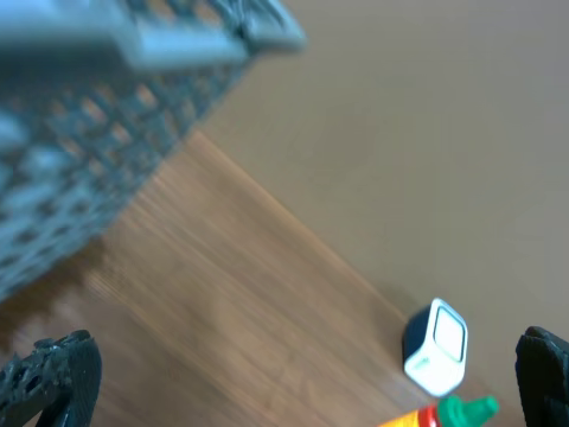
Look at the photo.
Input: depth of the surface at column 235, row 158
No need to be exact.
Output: Maybe 0.70 m.
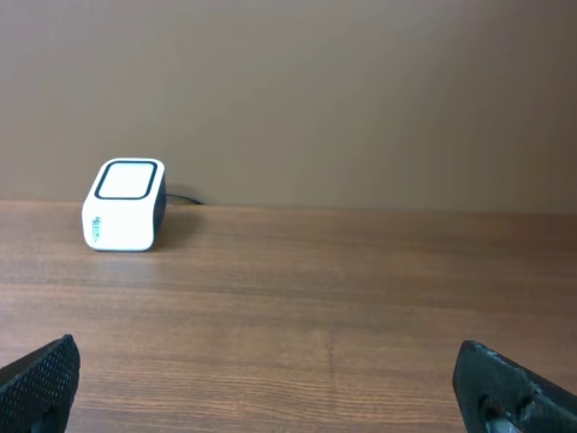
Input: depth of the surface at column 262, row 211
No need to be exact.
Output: Maybe 0.63 m.
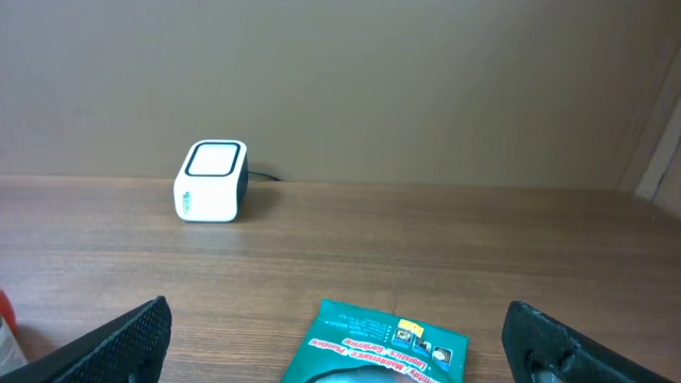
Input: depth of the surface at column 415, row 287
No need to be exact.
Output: Maybe 0.39 m.
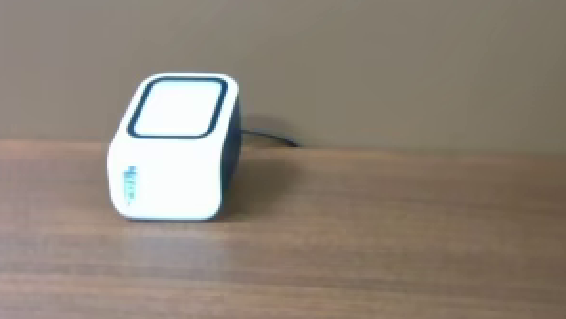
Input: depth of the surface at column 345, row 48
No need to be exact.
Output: Maybe 0.61 m.
